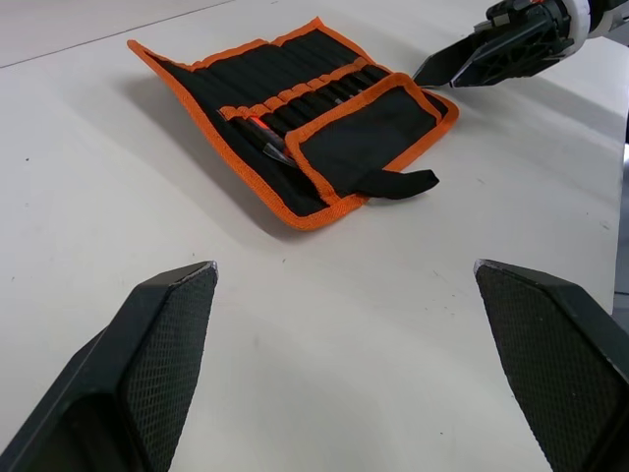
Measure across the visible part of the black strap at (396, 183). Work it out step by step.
Real size ~ 1.5 cm
Endpoints: (396, 172), (396, 199)
Apparent size = 199 - 172 = 27 px
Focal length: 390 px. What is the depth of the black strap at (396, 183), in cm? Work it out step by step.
Depth = focal length * real size / apparent size = 390 * 1.5 / 27 = 21.7 cm
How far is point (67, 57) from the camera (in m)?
0.245
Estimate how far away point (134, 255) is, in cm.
16.7
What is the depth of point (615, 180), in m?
0.304
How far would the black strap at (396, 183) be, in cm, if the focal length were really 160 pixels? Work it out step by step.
Depth = focal length * real size / apparent size = 160 * 1.5 / 27 = 8.9 cm
